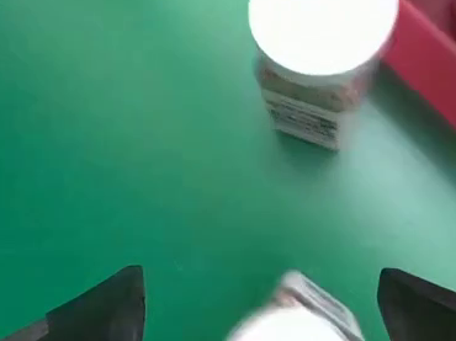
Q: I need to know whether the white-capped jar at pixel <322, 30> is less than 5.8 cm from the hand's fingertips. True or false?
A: False.
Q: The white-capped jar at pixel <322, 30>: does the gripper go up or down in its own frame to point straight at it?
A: Up.
